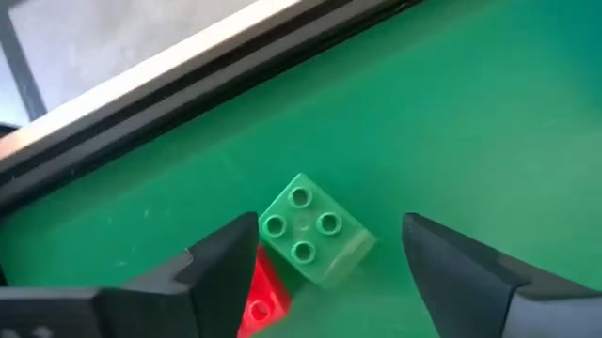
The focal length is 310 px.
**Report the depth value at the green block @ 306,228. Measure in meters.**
0.131 m

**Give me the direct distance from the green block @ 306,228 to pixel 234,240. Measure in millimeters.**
55 mm

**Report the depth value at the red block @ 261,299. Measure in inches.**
5.1 in

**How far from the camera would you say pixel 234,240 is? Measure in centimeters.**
8.0 cm

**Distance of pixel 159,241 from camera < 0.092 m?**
no

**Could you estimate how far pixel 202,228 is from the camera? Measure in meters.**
0.157 m

